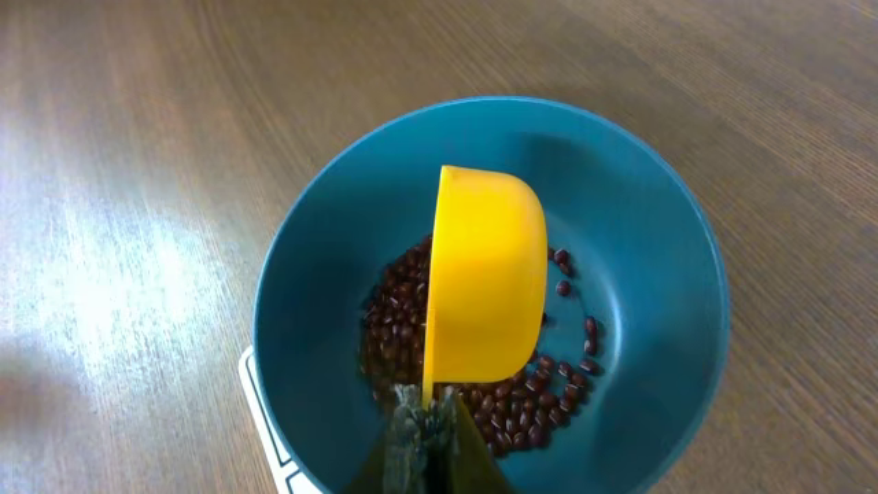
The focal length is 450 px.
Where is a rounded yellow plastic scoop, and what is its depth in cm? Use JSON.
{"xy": [489, 258], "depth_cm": 10.3}
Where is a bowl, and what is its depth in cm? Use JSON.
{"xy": [626, 220], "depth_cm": 18.6}
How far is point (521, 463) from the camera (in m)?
0.183
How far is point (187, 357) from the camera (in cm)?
28.9
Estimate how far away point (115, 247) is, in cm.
34.9
